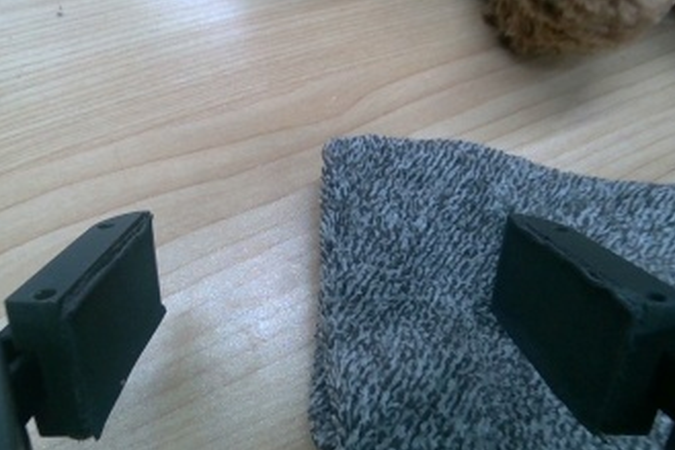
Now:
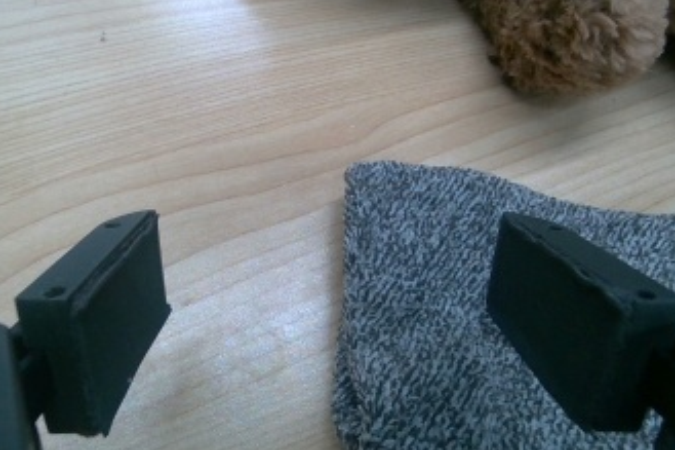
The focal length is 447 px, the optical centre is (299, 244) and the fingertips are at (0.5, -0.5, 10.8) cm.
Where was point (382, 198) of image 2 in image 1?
[362, 177]
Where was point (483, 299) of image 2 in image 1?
[479, 288]
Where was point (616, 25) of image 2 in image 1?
out of view
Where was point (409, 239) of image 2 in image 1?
[392, 222]
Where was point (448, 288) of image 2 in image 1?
[437, 276]
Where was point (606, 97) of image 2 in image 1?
[614, 55]
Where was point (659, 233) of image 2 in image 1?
[674, 204]
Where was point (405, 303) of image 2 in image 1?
[388, 294]
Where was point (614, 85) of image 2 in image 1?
[623, 40]
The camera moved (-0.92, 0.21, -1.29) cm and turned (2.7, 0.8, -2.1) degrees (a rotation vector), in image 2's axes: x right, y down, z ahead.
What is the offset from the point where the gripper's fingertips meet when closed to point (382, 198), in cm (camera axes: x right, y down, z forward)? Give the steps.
Match in image 1: (362, 177)
Lens distortion: small
Without the rotation = (362, 177) rotated by (-2.7, -0.8, 2.1) degrees = (357, 201)
Disparity in x = 357 - 382 = -25 px
Pixels from centre = 357 - 299 = 58 px
Depth = (focal length * move right - pixels from centre * move ahead) / disparity = (447 * (-0.92) - 58 * (-1.29)) / (-25) = (-411.24 - (-74.82)) / (-25) = -336.42 / (-25) = 13.5 cm
Right of the camera = (x - centre x) * depth / focal length = (382 - 299) * 13.5 / 447 = 2.5 cm
Down from the camera = (y - centre y) * depth / focal length = (198 - 244) * 13.5 / 447 = -1.4 cm
From the fingertips = (right, down, depth) - fingertips = (2.5, -1.4, 13.5) - (0.5, -0.5, 10.8) = (2.0, -0.9, 2.7) cm
Would closing now pinch that exact spot? no
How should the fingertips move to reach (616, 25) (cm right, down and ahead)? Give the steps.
Match in image 1: out of view, so can't triangulate
Depth: about 15.7 cm
Right of the camera: about 11.3 cm
Down from the camera: about -7.8 cm
From the fingertips = (right, down, depth) - fingertips = (11.3, -7.8, 15.7) - (0.5, -0.5, 10.8) = (10.8, -7.3, 4.9) cm
Would closing now pinch that exact spot? no
